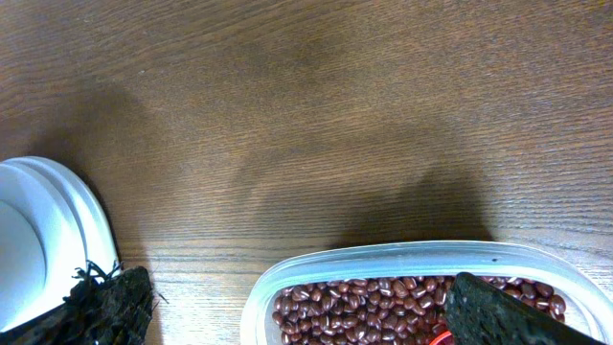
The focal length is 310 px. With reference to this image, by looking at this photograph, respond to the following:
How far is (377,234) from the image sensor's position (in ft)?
0.669

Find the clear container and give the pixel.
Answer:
[286,297]

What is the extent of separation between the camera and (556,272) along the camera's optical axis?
0.114 metres

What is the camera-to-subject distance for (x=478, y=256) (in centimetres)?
12.2

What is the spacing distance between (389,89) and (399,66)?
0.048 ft

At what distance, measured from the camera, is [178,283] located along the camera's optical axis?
25.7 centimetres

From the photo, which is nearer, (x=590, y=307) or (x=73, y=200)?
(x=590, y=307)

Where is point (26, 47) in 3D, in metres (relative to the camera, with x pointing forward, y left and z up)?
(0.274, 0.246, 0.110)

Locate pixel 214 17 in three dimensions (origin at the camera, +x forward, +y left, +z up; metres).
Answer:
(0.219, 0.064, 0.109)

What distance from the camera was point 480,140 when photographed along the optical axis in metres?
0.180

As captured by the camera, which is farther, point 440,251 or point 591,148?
point 591,148

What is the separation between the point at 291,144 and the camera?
8.40 inches

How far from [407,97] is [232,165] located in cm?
12.9

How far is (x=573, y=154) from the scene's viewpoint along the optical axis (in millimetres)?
168

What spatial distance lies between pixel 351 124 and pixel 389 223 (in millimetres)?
69

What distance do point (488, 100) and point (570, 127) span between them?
4.3 centimetres

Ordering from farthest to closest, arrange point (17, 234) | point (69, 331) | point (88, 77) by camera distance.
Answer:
point (88, 77) > point (17, 234) > point (69, 331)

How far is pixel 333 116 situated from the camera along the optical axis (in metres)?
0.203
